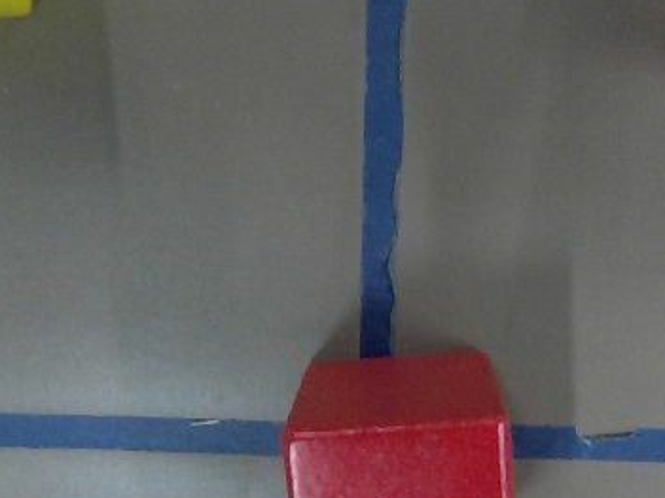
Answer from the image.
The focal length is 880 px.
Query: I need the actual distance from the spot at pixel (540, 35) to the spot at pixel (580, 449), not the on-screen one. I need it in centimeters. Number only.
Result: 11.0
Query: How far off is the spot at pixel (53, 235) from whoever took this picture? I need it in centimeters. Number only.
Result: 23.5
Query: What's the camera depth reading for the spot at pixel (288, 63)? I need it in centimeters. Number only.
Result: 22.1
